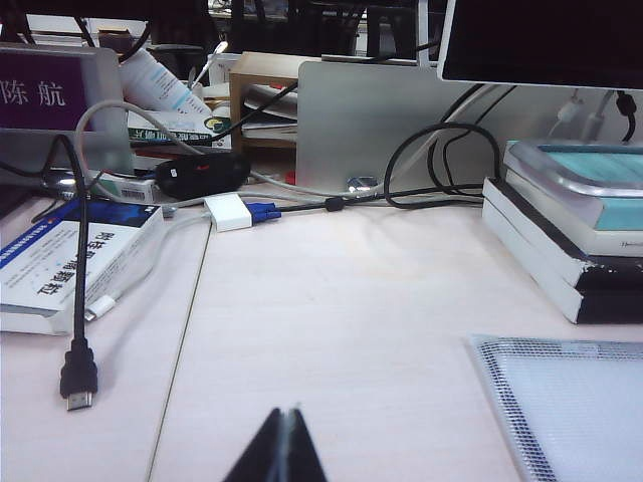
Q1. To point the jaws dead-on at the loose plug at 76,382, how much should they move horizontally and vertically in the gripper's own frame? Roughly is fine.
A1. 6 inches to the left, 5 inches down.

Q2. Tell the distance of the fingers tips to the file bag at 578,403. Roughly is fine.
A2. Roughly 11 inches.

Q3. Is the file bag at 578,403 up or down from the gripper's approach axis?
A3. Down.

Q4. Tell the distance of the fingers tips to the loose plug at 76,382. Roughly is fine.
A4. Roughly 10 inches.

